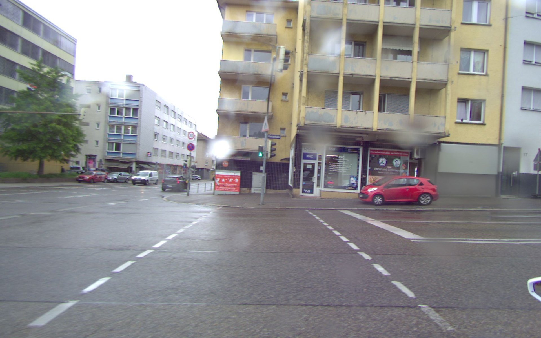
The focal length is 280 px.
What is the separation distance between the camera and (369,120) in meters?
15.8

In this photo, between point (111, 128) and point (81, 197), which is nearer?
point (81, 197)

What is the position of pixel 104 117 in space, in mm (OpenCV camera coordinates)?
(-27250, -8310, 44865)

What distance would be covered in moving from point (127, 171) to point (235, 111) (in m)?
35.7

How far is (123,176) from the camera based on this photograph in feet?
129

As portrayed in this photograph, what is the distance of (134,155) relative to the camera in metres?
45.5

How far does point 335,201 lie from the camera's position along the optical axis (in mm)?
15011

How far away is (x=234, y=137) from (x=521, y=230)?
58.5 ft

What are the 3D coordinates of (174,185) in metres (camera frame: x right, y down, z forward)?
(-9.21, 1.34, 26.03)

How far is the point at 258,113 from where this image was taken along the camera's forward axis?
863 inches

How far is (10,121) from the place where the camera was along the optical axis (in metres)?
27.9

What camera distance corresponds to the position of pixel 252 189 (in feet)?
74.5

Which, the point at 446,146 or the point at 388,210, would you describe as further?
the point at 446,146

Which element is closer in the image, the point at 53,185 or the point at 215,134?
the point at 215,134

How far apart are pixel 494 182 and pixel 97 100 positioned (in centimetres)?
5251

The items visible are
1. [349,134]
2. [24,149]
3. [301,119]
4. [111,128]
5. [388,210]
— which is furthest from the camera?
[111,128]

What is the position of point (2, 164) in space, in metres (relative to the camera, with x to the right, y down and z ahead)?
(-29.71, -0.74, 30.48)

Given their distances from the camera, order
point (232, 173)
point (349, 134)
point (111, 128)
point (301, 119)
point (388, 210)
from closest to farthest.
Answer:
point (388, 210) → point (301, 119) → point (349, 134) → point (232, 173) → point (111, 128)

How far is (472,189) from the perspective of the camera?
17563 mm

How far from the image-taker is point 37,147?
2790cm

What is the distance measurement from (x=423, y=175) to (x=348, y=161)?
4.72 metres

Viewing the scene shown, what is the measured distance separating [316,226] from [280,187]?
6.45 metres

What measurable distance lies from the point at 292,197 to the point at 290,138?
5849 mm
